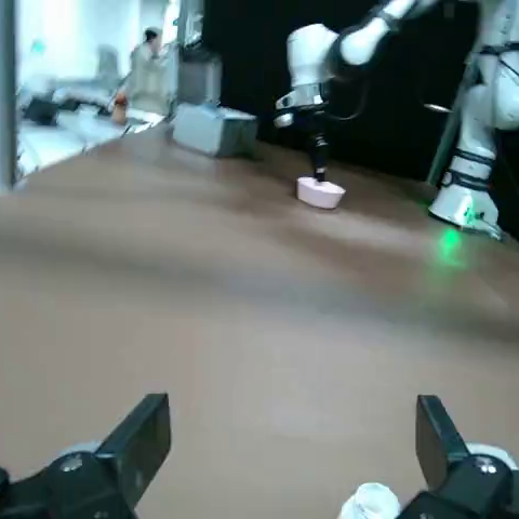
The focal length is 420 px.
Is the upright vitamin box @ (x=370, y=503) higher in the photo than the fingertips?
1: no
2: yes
1

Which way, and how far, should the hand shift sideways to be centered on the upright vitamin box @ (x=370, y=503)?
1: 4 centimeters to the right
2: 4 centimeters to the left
1

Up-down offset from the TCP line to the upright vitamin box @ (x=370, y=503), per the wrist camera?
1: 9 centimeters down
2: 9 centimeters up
1

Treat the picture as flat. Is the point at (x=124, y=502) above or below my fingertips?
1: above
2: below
2

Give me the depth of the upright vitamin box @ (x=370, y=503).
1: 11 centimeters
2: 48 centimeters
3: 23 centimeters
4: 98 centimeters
3

